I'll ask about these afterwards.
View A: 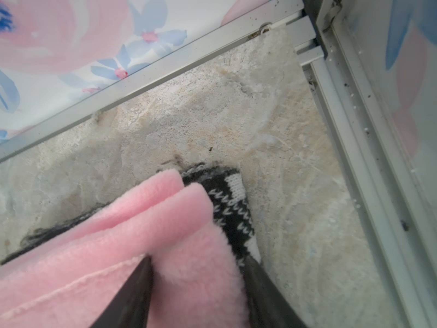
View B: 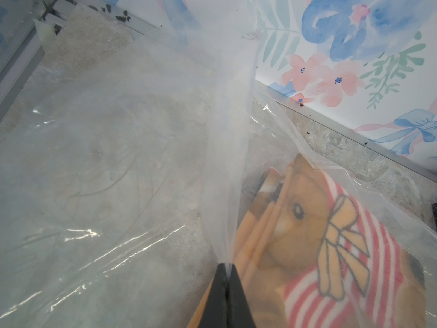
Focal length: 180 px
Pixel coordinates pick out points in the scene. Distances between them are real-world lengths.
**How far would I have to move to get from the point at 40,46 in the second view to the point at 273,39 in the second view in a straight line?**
0.307 metres

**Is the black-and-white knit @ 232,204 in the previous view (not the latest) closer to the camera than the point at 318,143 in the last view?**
yes

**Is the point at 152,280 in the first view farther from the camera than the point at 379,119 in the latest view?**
no

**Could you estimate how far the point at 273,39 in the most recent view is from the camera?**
0.278 metres

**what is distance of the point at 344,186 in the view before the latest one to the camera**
0.137 metres

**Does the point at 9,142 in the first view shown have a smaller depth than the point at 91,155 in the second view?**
no

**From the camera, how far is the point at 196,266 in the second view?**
0.214 metres

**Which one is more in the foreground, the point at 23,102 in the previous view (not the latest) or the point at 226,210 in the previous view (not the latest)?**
the point at 226,210 in the previous view (not the latest)

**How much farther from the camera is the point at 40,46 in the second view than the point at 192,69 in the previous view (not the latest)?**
0.050 metres

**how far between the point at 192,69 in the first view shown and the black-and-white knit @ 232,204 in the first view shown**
0.140 metres

